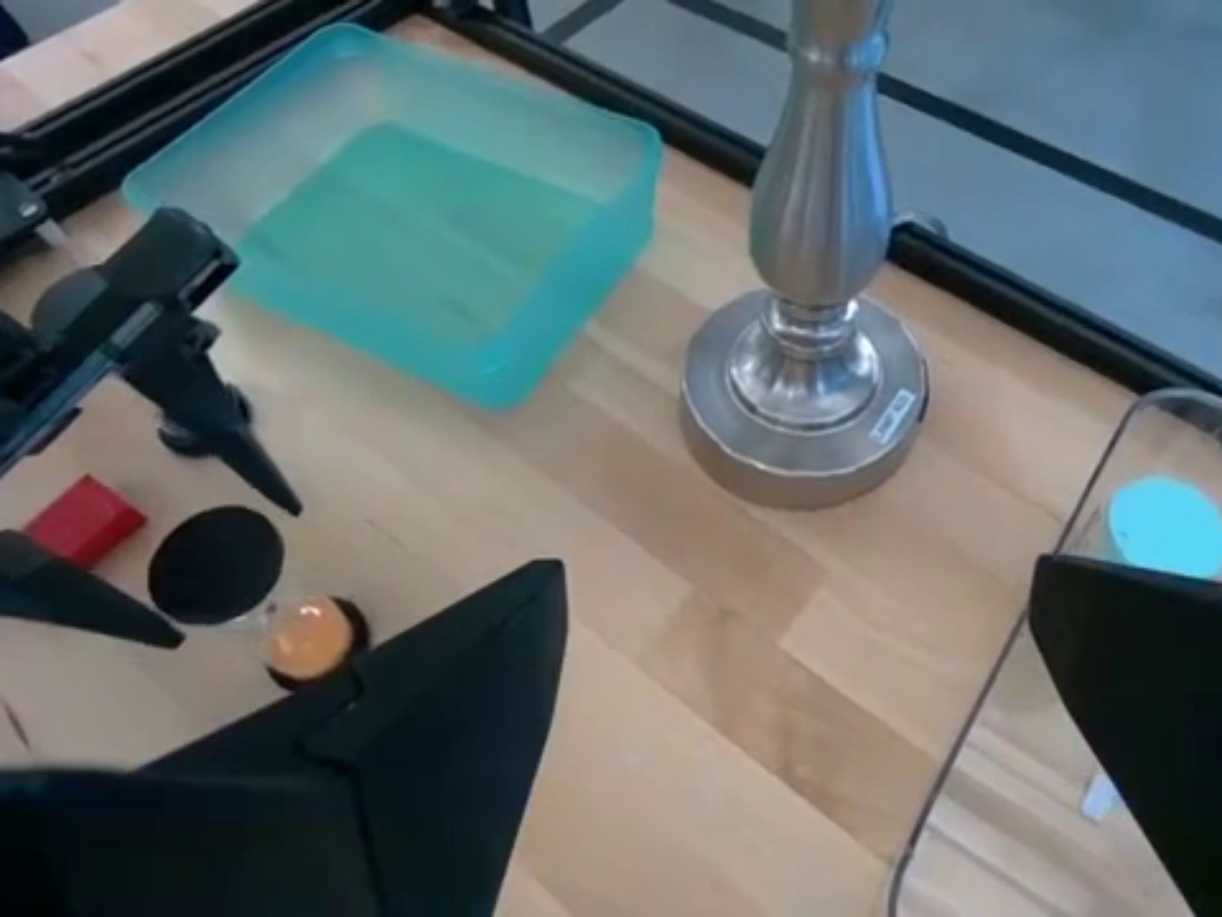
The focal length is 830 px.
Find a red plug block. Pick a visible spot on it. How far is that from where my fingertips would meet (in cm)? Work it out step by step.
Where the fingertips would meet: pixel (813, 596), depth ~ 10.9 cm
Red plug block: pixel (87, 520), depth ~ 40.4 cm
Forward = object depth - fingertip depth = 40.4 - 10.9 = 29.5 cm
Right of the fingertips ~ -32.8 cm
Down from the fingertips ~ 1.4 cm
Distance = sqrt(forward**2 + right**2 + down**2) = sqrt(29.5**2 + (-32.8)**2 + 1.4**2) = 44.1 cm
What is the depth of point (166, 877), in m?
0.042
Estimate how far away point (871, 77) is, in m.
0.281
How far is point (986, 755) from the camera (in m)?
0.363
